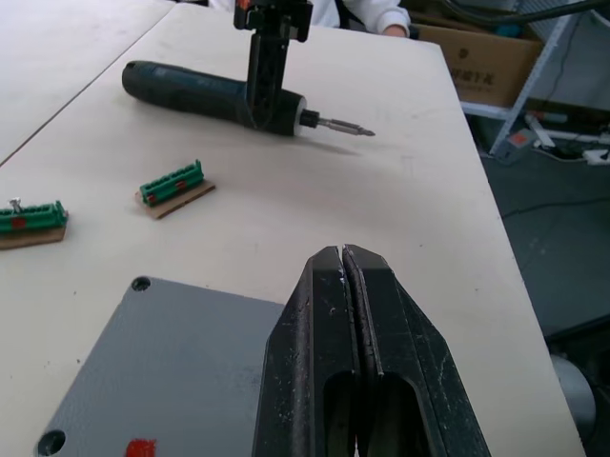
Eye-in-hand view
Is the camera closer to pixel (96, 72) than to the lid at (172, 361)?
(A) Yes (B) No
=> B
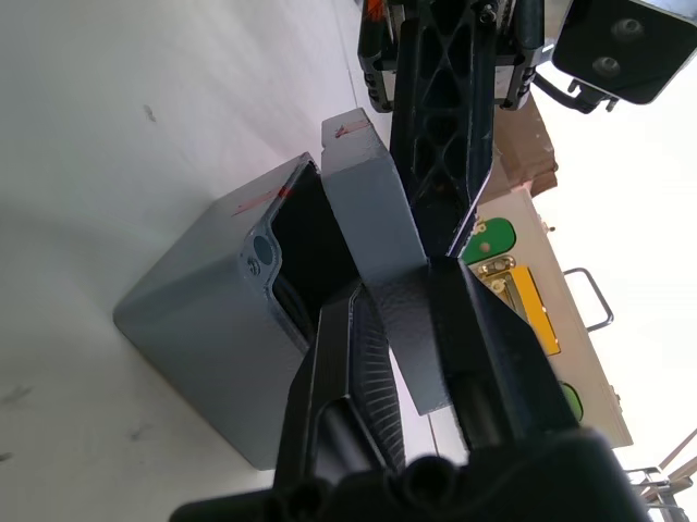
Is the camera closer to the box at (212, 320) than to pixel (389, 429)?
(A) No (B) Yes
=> A
